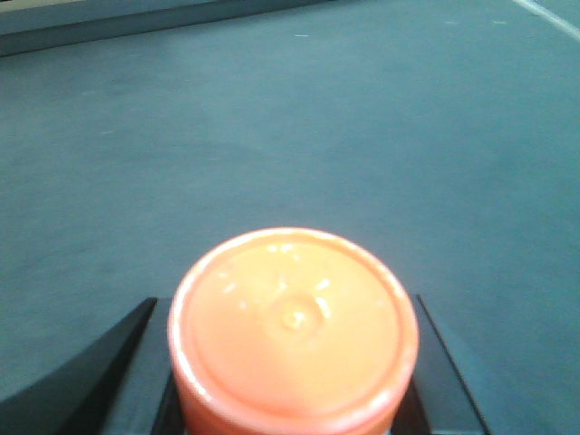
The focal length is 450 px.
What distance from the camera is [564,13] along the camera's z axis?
0.903 metres

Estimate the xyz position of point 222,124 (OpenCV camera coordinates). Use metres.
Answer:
(-0.089, -0.114, 0.689)

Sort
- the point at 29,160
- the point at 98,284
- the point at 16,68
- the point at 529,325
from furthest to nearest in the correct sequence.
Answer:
the point at 16,68
the point at 29,160
the point at 98,284
the point at 529,325

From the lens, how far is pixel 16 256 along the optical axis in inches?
20.84

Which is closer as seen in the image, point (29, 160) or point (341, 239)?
point (341, 239)

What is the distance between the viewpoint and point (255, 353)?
0.083m

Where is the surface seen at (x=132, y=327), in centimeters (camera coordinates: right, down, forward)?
(-3.2, 2.8, 9.8)

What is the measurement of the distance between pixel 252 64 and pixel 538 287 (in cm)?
56.4

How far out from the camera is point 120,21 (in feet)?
2.702

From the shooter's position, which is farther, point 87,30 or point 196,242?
point 87,30

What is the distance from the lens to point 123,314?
47.2 cm

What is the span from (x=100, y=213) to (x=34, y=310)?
5.47 inches

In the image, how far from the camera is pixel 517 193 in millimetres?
581

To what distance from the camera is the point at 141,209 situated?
1.878 ft

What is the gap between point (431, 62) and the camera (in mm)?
798

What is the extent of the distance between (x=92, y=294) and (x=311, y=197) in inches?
11.01

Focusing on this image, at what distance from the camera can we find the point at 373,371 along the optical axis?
8.0 cm

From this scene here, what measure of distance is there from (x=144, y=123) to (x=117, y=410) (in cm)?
66.0

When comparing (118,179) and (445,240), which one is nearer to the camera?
(445,240)

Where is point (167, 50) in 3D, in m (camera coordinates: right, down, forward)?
(-0.211, -0.276, 0.840)

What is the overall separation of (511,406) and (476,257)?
0.469 metres

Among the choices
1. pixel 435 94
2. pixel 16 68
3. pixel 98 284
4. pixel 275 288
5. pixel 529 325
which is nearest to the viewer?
pixel 275 288
